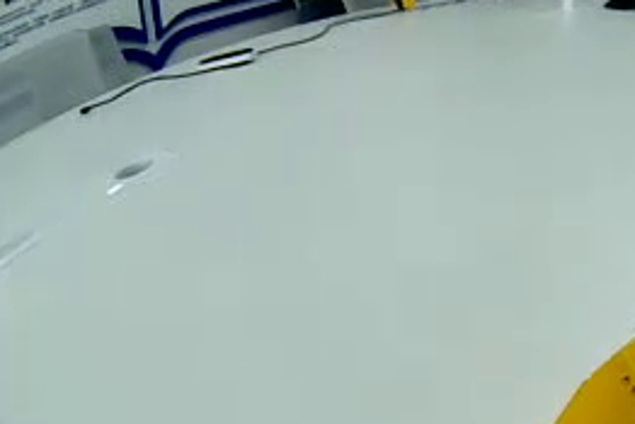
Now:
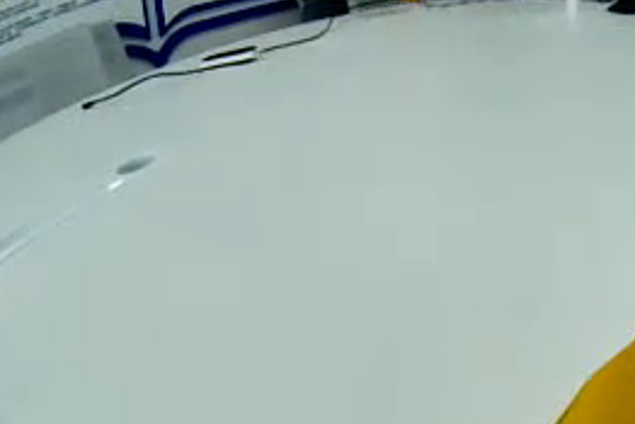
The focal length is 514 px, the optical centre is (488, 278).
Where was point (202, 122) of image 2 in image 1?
[200, 125]
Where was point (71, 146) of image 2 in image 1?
[69, 151]
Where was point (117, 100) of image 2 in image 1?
[115, 104]
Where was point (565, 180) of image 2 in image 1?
[563, 179]
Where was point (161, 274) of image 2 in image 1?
[160, 279]
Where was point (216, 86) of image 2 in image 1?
[214, 89]
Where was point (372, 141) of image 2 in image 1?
[369, 143]
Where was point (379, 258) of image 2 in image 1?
[377, 260]
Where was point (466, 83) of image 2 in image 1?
[463, 83]
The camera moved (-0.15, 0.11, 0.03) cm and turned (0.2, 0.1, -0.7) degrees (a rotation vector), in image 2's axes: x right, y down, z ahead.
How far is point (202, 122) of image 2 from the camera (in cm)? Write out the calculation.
Match in image 1: (200, 125)
Lens distortion: too large to triangulate
Depth by eye: about 47.4 cm
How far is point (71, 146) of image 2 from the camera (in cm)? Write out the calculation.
Match in image 1: (69, 151)
Lens distortion: too large to triangulate
Depth by eye: about 46.5 cm
